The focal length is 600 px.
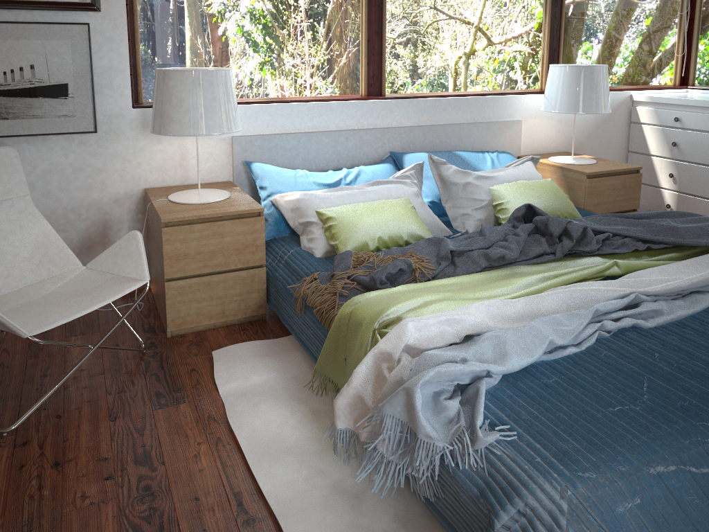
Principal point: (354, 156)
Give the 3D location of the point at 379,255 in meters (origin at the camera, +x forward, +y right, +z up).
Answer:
(2.39, 0.10, -0.39)

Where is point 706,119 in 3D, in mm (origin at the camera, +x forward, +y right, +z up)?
(3792, 2210, 231)

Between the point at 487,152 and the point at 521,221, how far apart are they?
3.65 feet

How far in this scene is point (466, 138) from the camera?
3.71 metres

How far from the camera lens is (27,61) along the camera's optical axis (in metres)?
2.66

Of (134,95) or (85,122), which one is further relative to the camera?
(134,95)

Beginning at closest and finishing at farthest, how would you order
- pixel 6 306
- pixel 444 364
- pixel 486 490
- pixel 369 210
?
pixel 486 490
pixel 444 364
pixel 6 306
pixel 369 210

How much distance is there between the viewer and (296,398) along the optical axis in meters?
2.05

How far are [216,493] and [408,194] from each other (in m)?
1.63

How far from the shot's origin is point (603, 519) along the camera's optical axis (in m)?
1.19

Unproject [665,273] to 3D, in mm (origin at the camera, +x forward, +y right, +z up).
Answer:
(2291, 1180, -446)

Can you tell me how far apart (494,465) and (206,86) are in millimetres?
1818

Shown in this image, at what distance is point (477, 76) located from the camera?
12.7 feet

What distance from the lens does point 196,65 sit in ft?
10.3

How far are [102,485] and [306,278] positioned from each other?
96cm

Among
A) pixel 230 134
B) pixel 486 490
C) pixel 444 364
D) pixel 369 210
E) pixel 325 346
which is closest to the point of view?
pixel 486 490

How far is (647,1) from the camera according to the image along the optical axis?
14.5 feet

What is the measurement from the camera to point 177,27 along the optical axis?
3067mm

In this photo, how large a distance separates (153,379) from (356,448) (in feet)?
2.77

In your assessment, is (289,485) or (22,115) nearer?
(289,485)

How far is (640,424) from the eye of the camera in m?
1.44

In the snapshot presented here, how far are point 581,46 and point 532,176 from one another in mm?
1442

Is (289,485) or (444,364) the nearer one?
(444,364)
